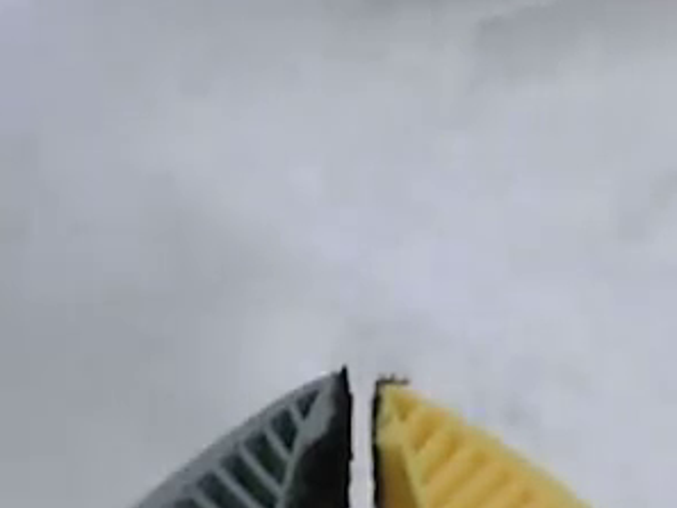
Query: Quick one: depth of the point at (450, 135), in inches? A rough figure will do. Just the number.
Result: 7
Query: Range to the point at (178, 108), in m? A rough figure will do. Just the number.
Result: 0.20
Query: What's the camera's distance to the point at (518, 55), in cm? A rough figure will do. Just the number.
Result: 18
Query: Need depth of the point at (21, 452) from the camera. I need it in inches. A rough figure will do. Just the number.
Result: 8
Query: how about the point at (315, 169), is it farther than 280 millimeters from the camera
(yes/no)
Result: no
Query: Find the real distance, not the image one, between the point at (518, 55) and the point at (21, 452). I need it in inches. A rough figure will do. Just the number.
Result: 5
